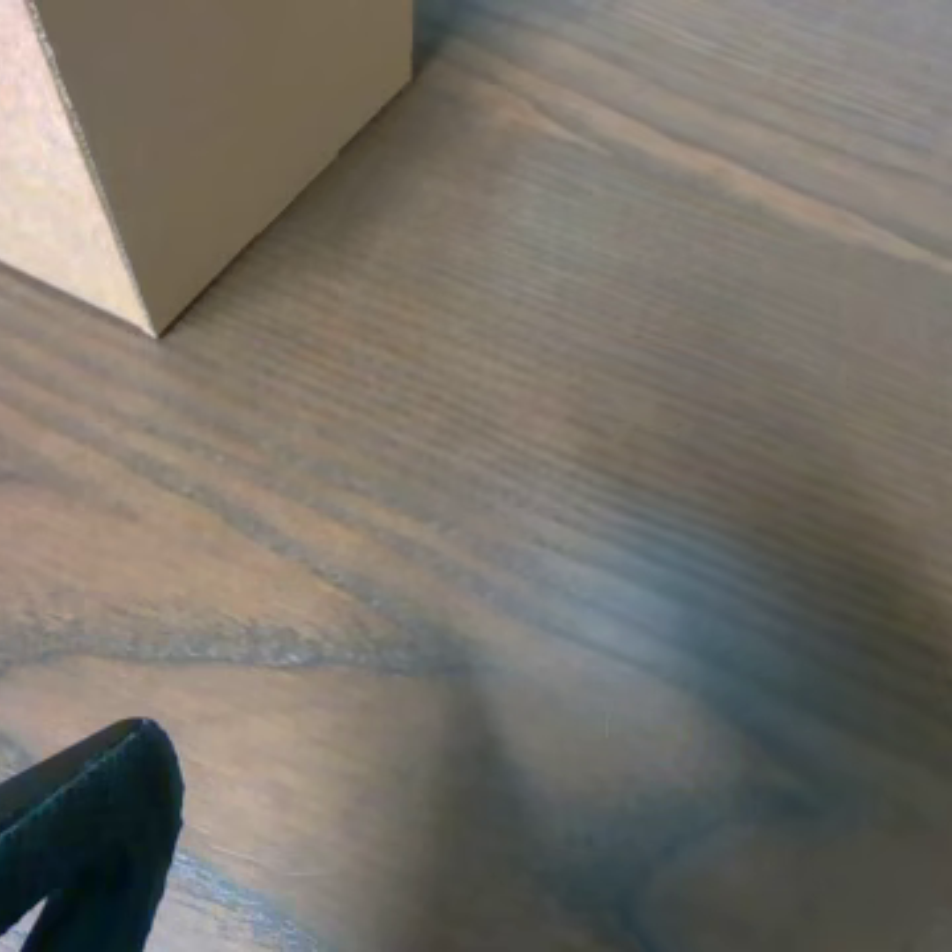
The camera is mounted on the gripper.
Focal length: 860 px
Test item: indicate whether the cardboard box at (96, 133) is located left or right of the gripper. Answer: Looks like left.
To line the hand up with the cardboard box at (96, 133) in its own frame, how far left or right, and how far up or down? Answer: You'd move 0.10 m left and 0.06 m up.
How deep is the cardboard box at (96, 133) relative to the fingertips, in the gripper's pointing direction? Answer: 0.11 m forward.
